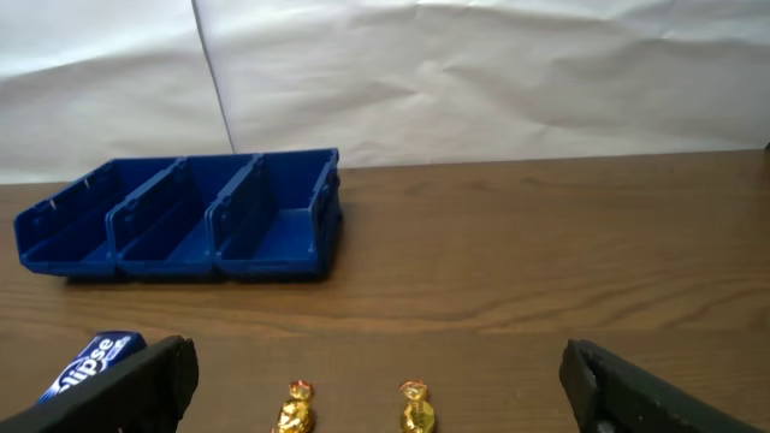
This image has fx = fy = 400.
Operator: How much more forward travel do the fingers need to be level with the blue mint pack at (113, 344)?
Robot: About 5.6 in
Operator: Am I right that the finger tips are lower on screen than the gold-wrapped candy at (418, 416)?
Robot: No
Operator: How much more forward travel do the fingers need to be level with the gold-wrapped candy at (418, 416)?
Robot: About 3.5 in
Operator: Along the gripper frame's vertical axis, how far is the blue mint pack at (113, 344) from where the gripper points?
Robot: 6.0 in down
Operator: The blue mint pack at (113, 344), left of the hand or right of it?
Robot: Left
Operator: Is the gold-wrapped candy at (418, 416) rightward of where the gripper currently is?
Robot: Yes
